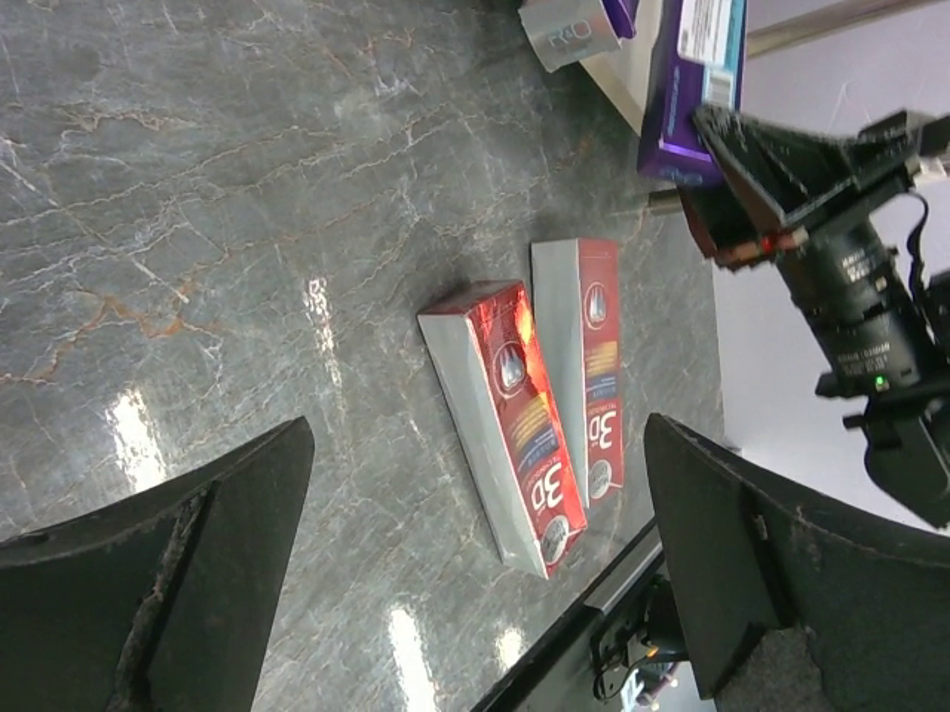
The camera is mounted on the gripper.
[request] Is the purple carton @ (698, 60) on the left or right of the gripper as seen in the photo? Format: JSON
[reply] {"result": "right"}
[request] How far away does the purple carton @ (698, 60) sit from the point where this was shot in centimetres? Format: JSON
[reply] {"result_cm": 32.8}
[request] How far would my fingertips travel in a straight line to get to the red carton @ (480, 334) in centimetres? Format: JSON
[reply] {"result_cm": 18.5}
